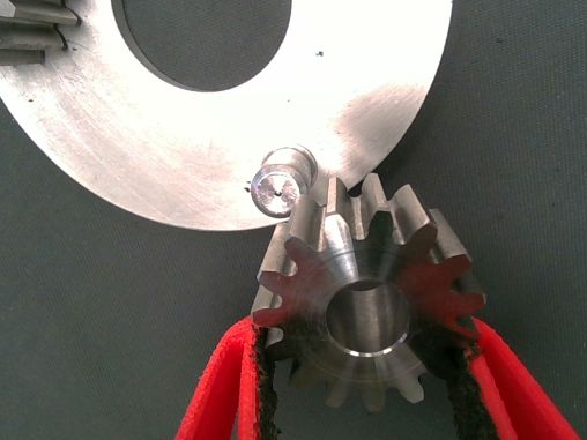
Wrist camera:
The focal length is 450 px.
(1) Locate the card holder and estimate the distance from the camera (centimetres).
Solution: Card holder not found
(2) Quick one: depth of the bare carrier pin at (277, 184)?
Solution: 12.6 cm
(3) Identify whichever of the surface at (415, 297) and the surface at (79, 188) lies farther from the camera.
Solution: The surface at (79, 188)
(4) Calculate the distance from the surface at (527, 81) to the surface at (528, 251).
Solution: 5.5 cm
